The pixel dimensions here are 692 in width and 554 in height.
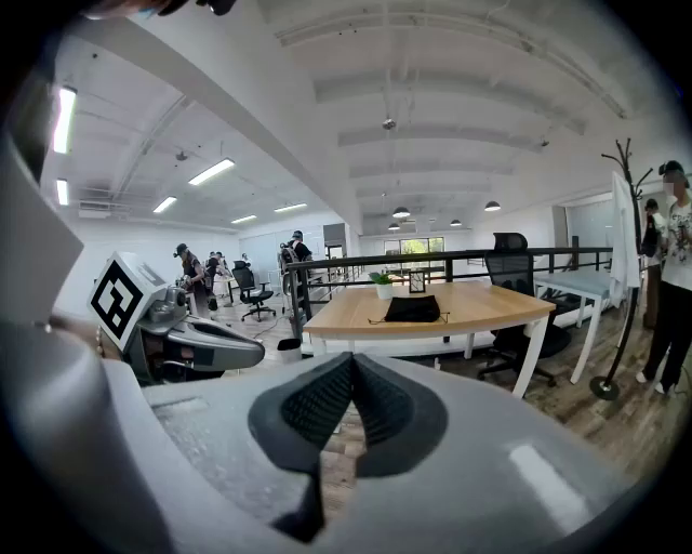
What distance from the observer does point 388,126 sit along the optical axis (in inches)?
73.22

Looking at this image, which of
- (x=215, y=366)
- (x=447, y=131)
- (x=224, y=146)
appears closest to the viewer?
(x=215, y=366)

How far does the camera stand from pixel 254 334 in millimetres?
2243

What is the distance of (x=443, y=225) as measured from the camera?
20.605ft

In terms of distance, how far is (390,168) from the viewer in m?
4.11

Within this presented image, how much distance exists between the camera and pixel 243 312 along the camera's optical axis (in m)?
3.35

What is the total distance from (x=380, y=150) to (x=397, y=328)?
169.90 inches

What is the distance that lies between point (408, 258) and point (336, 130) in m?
3.16

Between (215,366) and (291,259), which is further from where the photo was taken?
(291,259)

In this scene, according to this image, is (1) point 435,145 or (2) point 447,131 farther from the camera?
(1) point 435,145

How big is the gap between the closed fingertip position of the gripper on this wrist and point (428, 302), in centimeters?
83.9

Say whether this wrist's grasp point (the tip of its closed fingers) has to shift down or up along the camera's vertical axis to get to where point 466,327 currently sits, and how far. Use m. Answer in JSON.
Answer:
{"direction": "down", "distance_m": 0.168}

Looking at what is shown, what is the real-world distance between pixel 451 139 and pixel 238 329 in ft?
19.58

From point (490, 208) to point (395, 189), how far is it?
3.17m

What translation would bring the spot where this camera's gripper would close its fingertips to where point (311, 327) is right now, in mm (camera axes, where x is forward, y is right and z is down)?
(573, -155, 188)

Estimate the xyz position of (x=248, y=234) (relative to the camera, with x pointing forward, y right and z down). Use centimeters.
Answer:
(580.0, -401.1, -149.6)

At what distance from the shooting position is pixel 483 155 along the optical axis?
123.05 inches

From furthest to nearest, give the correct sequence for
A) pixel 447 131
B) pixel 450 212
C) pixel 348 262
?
pixel 450 212 → pixel 447 131 → pixel 348 262

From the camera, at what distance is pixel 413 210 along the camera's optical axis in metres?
6.33

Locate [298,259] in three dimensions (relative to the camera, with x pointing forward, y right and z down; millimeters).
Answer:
(2923, -925, -236)

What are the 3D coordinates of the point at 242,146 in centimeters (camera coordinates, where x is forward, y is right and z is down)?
(240.3, -209.5, -246.6)

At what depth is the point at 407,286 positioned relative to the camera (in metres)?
1.28

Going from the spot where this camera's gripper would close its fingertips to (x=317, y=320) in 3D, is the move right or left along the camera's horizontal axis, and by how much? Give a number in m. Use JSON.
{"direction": "left", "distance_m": 0.143}

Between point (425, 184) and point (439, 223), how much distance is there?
2.14m

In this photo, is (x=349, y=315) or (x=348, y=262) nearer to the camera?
(x=349, y=315)

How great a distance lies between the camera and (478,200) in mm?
5262

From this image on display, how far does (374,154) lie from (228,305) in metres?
5.50
